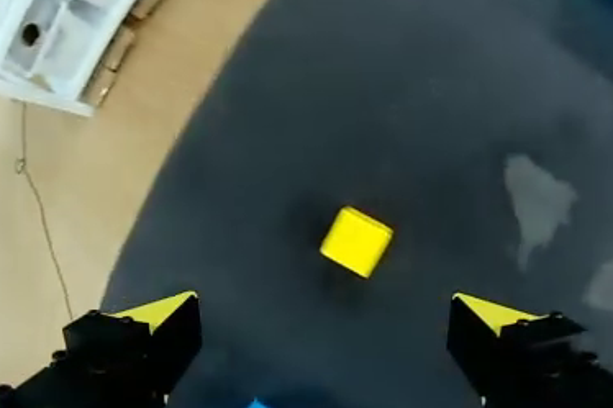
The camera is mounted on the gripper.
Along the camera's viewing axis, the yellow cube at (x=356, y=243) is 8.4 inches out.
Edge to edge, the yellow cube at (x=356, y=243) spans 1.4 inches.
